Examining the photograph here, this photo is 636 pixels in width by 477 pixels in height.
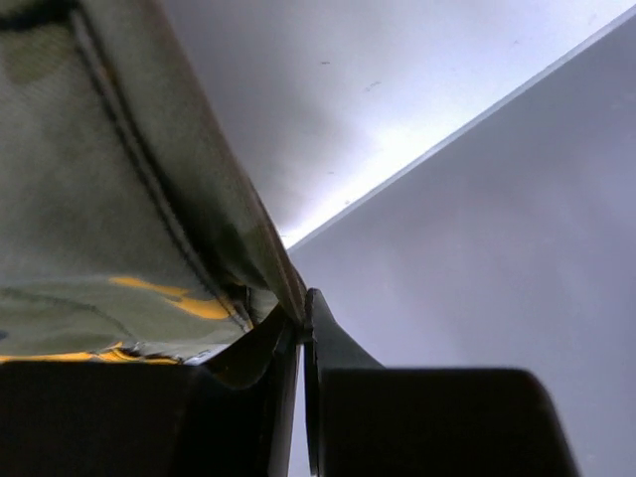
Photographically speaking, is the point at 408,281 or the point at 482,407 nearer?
the point at 482,407

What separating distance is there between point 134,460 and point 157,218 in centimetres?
13.7

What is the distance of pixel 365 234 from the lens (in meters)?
0.259

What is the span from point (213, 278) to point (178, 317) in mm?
43

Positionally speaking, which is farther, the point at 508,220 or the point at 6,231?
the point at 508,220

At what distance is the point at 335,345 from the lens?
86 millimetres

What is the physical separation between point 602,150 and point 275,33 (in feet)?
0.497

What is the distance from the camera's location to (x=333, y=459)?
1.17 inches

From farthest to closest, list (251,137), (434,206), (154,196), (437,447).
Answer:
(434,206), (251,137), (154,196), (437,447)

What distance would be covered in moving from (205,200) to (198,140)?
0.023 metres

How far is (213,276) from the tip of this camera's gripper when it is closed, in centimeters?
4.4

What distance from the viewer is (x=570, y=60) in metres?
0.163

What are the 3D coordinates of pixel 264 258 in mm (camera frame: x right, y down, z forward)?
(-18, 5, 135)

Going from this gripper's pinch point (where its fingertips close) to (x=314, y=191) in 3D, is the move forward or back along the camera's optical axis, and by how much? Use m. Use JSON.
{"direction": "forward", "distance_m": 0.077}

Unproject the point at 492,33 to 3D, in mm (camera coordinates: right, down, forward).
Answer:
(67, -82, 149)

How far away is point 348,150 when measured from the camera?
200 millimetres

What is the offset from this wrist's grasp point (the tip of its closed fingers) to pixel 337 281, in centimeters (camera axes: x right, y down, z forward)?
(2.0, 1.1, 13.5)

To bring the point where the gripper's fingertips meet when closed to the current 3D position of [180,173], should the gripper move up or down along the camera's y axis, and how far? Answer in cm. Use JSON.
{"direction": "up", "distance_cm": 4.2}

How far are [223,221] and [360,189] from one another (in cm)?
10.6

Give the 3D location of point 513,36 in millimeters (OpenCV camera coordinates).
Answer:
(76, -82, 151)

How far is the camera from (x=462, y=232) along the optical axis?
0.219 m

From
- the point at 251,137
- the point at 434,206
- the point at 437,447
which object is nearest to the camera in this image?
the point at 437,447

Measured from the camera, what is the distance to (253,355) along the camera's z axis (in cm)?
7.8

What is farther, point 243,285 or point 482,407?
point 243,285

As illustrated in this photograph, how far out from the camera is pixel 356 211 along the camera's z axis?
0.247 meters

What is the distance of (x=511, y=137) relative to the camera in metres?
0.195

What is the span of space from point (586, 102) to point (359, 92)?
10.6 centimetres
